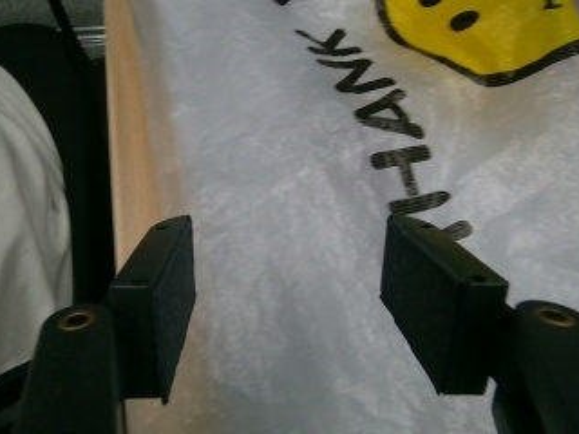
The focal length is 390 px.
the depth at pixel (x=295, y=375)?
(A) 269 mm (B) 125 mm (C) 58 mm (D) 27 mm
B
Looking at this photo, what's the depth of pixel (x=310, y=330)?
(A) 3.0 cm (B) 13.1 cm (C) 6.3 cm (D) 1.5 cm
B
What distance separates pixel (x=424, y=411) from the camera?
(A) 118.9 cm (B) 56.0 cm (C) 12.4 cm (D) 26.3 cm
C
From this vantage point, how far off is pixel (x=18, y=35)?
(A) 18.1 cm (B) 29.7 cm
B
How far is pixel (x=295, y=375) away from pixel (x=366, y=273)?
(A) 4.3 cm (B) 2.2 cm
A
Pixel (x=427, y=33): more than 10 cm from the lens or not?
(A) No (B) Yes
B
